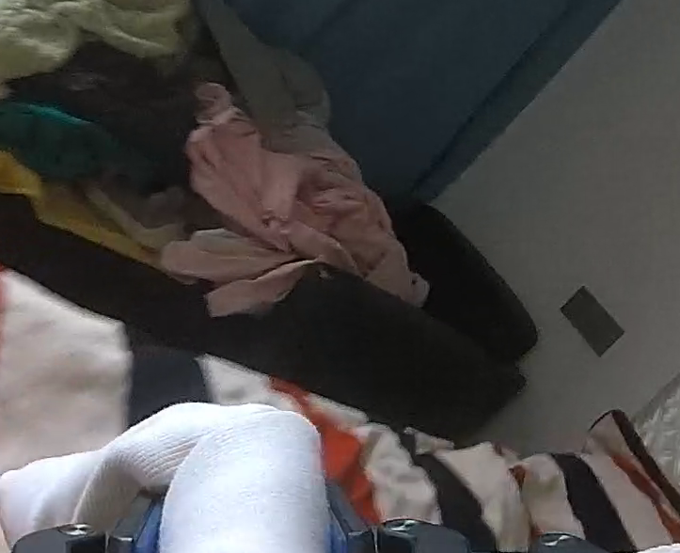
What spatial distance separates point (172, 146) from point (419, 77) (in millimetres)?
867

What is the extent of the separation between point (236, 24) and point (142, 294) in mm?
624

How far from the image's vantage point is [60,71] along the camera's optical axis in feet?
3.547

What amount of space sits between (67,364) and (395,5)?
1.433 meters

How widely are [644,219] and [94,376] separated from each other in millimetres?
1444

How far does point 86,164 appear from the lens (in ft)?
3.700

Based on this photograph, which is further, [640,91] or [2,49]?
[640,91]

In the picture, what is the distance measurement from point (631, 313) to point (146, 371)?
1.277 meters

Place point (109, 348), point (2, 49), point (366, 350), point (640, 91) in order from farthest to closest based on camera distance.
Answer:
point (640, 91) → point (366, 350) → point (2, 49) → point (109, 348)

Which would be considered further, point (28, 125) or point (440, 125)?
point (440, 125)

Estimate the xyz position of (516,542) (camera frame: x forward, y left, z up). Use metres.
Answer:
(0.808, -0.225, -0.320)

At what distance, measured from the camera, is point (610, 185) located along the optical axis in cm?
171.3

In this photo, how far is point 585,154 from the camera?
1802 mm

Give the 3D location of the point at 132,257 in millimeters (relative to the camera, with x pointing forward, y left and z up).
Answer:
(1154, 348, 34)

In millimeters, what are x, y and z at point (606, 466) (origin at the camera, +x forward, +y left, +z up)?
(1125, -465, -316)

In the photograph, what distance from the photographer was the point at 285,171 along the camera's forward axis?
134.8 centimetres

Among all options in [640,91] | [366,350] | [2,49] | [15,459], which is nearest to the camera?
[15,459]

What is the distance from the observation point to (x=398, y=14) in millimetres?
1708

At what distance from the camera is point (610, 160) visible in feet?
5.702

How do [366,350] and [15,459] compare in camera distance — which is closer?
[15,459]

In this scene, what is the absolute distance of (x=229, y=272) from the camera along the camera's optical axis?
1.232 meters

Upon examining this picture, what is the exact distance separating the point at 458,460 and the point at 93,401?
20.56 inches

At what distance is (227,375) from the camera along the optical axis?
0.669 metres
